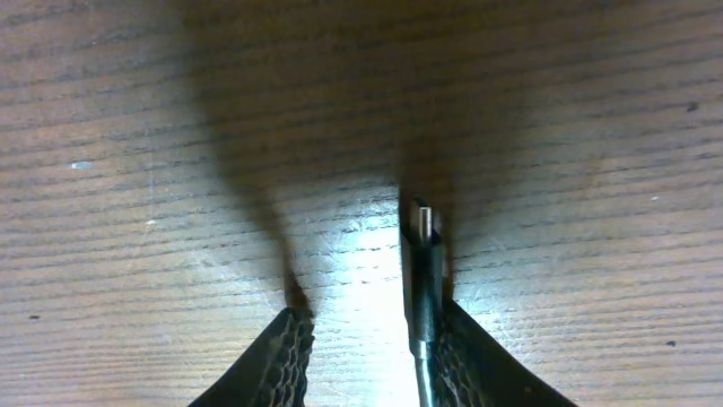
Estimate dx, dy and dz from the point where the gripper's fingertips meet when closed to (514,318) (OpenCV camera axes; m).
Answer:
(0.042, -0.004, 0.002)

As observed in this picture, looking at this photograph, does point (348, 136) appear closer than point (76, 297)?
Yes

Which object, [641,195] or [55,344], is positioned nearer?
[641,195]

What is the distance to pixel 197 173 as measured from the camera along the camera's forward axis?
7.6cm

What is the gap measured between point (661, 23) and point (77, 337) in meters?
0.156

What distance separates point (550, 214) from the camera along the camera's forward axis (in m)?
0.079

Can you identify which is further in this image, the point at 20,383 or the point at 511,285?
the point at 20,383

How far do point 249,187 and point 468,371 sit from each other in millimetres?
60

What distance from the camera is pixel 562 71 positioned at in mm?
62

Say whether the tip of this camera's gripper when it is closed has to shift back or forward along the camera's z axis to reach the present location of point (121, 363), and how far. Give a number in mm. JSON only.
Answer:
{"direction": "forward", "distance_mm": 19}

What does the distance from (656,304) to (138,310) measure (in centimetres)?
13.7

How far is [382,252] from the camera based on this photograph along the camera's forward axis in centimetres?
8.6

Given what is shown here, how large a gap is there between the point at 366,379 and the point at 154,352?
0.065 meters

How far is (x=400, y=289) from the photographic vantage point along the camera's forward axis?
92 millimetres

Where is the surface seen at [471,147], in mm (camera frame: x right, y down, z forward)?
(22, -10, 70)

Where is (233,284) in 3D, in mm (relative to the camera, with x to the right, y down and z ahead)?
(-32, 21, 93)

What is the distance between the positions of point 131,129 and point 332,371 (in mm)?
86

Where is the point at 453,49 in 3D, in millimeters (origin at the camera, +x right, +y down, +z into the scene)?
(16, -25, 61)

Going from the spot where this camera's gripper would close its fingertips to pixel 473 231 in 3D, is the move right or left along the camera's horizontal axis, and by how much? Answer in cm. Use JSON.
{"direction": "right", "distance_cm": 2.6}

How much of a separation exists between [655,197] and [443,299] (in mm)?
51

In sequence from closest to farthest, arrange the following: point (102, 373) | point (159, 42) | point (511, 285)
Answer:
point (159, 42), point (511, 285), point (102, 373)

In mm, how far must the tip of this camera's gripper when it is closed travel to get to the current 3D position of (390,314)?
10

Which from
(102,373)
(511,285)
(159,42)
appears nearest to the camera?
(159,42)

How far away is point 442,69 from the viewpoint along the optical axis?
0.063m

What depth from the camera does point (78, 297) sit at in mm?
98

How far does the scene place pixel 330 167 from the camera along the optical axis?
7.4 cm

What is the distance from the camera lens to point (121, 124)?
0.230 ft
